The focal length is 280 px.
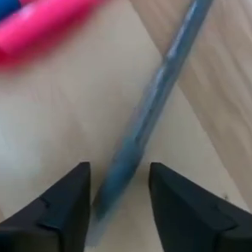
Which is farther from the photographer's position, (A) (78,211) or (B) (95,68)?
(B) (95,68)

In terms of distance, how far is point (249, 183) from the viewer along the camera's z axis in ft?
0.360

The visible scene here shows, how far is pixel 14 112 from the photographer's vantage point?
93 millimetres

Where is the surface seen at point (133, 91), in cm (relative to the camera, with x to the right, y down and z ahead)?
(0.2, -1.3, 10.2)

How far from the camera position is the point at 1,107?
0.092 m

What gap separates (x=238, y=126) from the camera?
109 millimetres

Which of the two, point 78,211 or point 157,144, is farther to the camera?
point 157,144

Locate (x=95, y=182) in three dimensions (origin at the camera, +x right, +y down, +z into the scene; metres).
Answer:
(-0.011, 0.020, 0.099)

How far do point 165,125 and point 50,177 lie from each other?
46mm

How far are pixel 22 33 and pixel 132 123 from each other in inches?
1.97

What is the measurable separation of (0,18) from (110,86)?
4.5cm

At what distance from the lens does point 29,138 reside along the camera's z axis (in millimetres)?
94

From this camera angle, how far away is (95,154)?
0.099 meters

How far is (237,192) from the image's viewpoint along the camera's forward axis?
0.109 m

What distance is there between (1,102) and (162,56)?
0.060 meters

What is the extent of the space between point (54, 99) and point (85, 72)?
0.048 feet

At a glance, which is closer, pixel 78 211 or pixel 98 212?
pixel 78 211

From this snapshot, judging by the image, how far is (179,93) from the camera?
0.105m

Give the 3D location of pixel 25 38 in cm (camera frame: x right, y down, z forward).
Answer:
(-3.5, -3.1, 9.3)

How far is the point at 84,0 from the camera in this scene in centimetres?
9.8

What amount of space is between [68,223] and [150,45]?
2.75 inches
